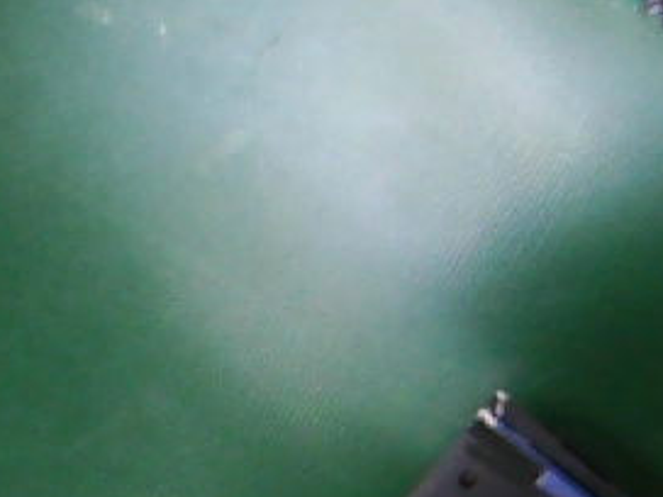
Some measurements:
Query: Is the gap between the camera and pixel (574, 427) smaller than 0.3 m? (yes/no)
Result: yes
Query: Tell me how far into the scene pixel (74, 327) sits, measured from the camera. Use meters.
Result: Maybe 0.203 m.
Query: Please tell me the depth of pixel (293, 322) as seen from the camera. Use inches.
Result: 7.7 in from the camera.
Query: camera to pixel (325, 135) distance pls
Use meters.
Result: Maybe 0.193 m.
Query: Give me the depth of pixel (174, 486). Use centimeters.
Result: 20.0 cm or so.
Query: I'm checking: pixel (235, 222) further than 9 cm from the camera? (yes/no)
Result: yes
